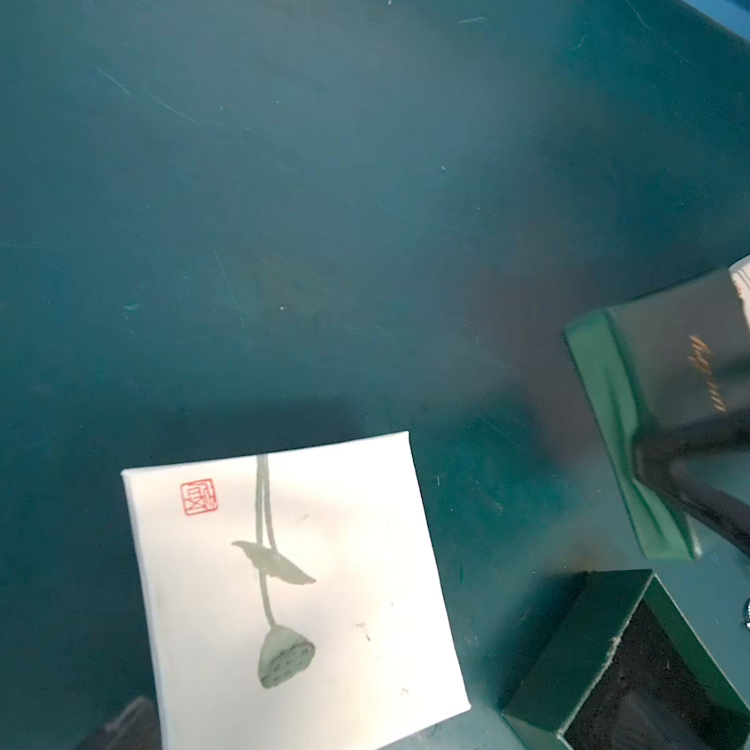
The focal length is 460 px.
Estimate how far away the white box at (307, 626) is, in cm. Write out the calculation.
Physical span ≈ 8.3 cm
Edge pixels: (151, 648), (444, 608)
Span in pixels = √((444 − 151)² + (648 − 608)²) = 296 px
Depth = focal length × physical span / span in pixels = 460 × 8.3 / 296 = 12.9 cm
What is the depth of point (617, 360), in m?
0.151
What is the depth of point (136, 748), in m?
0.084
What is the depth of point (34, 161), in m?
0.165
